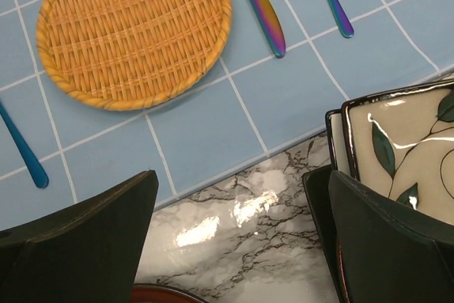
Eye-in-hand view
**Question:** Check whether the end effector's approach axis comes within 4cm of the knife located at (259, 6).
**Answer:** Yes

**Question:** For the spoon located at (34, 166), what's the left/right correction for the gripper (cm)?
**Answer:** Left 18.8cm

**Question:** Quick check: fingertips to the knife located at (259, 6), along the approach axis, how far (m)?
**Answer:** 0.205m

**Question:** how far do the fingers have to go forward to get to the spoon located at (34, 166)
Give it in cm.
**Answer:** 7.4cm

